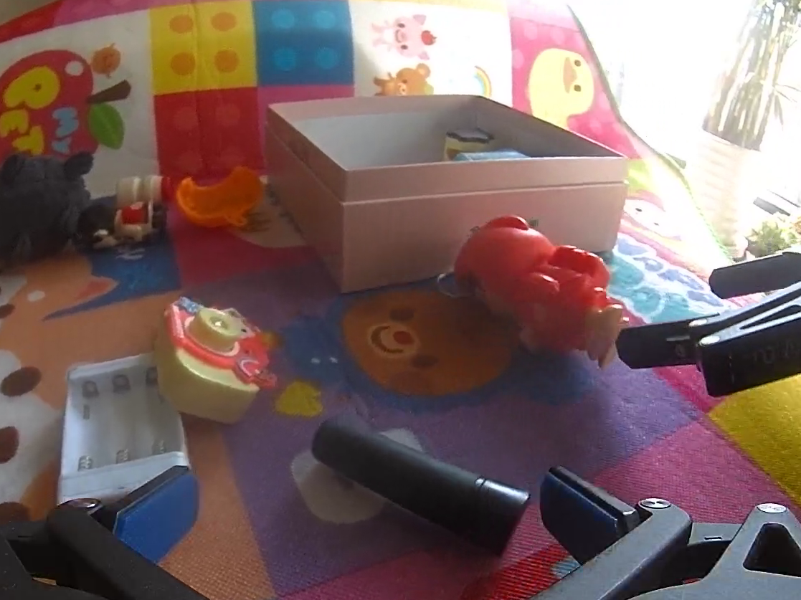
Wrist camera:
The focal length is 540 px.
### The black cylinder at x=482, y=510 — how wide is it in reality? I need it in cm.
Around 1.8 centimeters across.

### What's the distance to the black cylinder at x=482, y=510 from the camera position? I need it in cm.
Estimated at 15.2 centimeters.

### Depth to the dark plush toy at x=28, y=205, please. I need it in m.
It's 0.285 meters away.

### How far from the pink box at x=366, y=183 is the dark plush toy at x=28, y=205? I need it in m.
My estimate is 0.217 meters.

